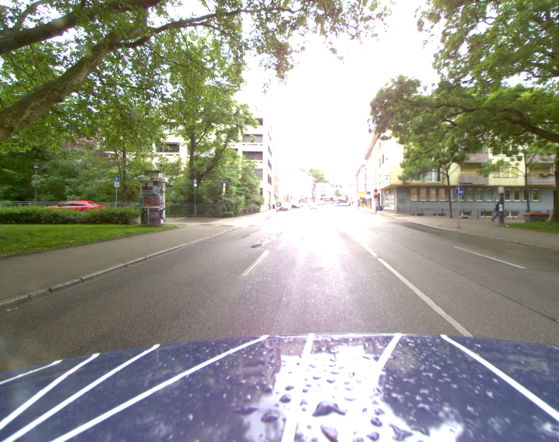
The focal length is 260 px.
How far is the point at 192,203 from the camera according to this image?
83.9 feet

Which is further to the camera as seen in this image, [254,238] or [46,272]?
[254,238]

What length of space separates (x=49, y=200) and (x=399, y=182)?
37797mm

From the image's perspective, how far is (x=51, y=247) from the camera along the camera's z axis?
9.19 metres

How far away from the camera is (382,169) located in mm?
38483

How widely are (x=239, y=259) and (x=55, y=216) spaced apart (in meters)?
16.1

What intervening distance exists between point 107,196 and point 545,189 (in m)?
55.1

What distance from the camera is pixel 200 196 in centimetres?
2580

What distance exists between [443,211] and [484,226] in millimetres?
18579

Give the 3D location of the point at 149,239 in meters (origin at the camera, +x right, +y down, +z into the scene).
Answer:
(-5.44, 0.76, 11.91)

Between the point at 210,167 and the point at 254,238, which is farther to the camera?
the point at 210,167

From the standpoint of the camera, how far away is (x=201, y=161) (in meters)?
27.5

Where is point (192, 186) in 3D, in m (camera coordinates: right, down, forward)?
(-8.07, -3.32, 25.69)

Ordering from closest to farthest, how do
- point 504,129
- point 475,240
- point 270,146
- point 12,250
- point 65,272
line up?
point 65,272 → point 12,250 → point 475,240 → point 504,129 → point 270,146

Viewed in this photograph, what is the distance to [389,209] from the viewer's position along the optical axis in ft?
128

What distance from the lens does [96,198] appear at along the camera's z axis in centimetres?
2832

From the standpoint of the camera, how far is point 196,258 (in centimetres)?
838

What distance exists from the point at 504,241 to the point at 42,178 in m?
38.0

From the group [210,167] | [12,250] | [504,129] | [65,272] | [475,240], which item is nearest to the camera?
[65,272]

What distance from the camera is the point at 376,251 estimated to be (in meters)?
8.22

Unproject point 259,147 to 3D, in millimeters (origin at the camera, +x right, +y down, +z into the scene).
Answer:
(-3292, -13214, 46132)

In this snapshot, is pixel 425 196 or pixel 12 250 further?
pixel 425 196

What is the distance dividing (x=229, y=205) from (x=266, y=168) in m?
23.4
